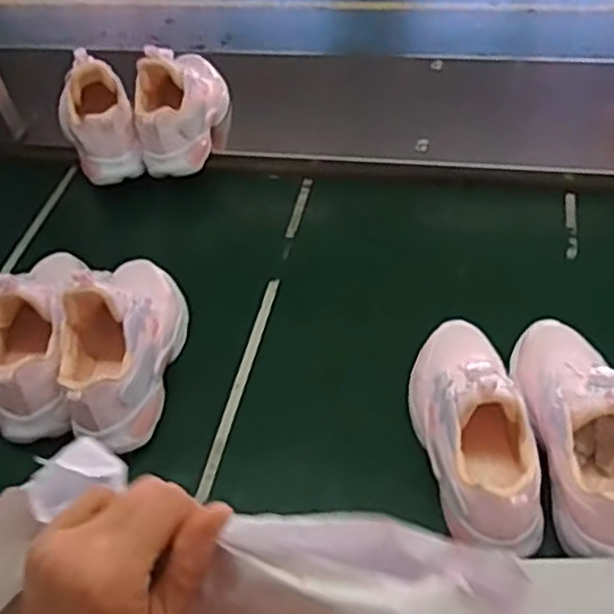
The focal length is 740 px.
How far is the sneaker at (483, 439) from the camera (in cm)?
62.0
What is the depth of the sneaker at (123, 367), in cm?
71.0
